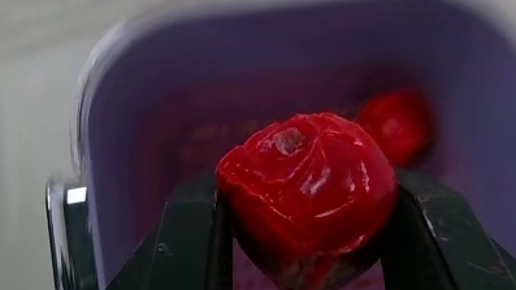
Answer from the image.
What's the single red cherry at column 307, row 198's width? Measure in centimetres. Answer: 2.7
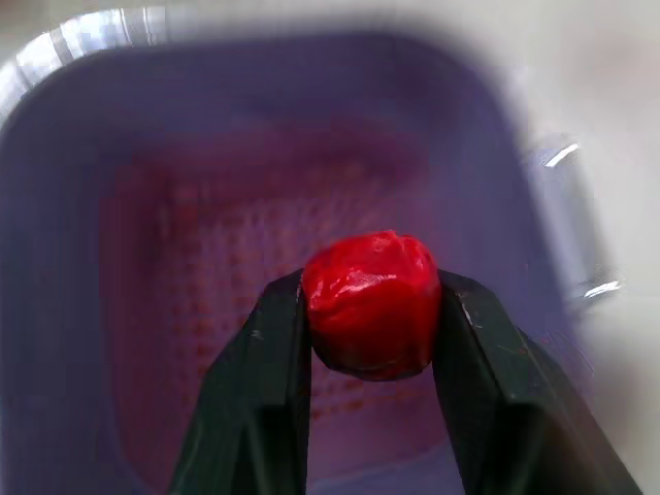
What's the cherry at column 371, row 298's width? Measure in centimetres. Answer: 2.5
